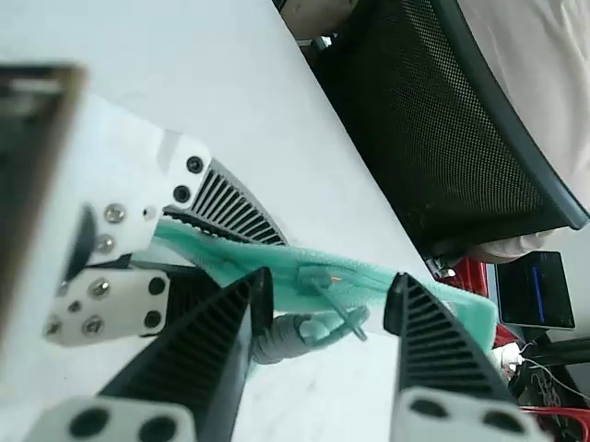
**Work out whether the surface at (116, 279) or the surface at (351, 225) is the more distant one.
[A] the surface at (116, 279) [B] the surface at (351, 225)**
B

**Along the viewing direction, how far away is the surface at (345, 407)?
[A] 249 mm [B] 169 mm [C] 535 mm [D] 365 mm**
D

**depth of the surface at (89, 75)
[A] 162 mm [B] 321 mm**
B

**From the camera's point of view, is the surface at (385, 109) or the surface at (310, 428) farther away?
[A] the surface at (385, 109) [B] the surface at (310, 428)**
A

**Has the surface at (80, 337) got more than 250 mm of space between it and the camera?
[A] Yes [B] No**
B

